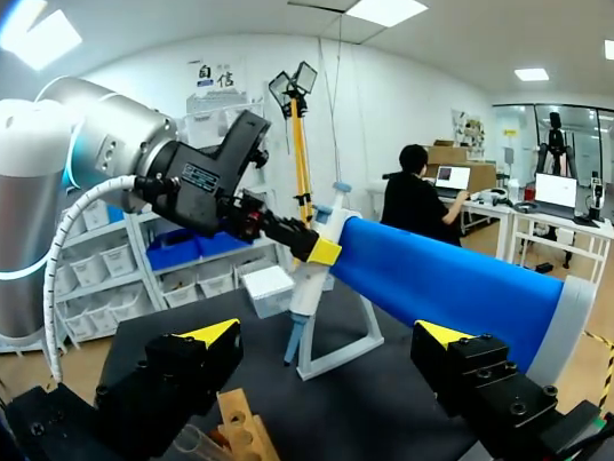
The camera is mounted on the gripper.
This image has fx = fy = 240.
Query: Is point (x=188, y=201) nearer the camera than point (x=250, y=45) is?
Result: yes
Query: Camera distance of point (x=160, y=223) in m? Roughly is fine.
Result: 2.0 m
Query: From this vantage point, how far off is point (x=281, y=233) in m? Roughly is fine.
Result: 0.2 m
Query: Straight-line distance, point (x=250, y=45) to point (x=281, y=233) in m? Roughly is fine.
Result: 2.7 m
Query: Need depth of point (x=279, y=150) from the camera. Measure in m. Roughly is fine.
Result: 2.3 m
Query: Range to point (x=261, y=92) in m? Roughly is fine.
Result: 2.1 m
